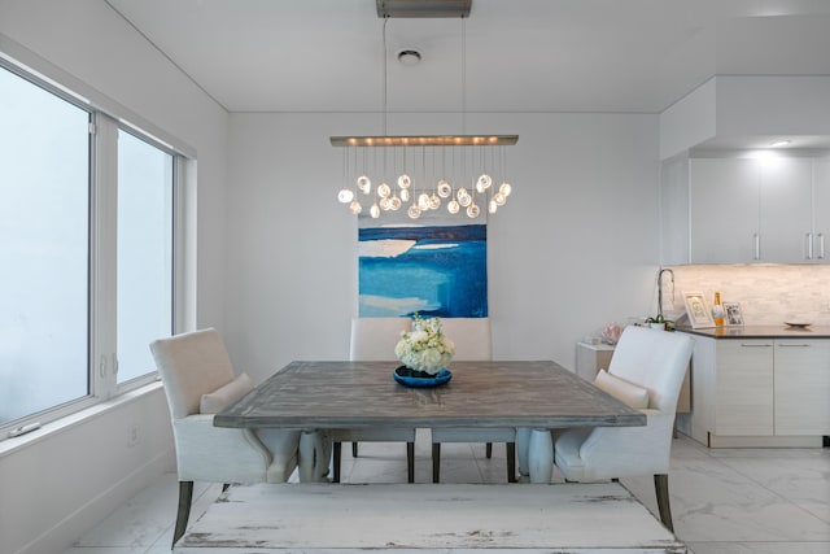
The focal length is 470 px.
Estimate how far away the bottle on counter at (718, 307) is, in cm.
387.1
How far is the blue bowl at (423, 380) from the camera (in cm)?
225.0
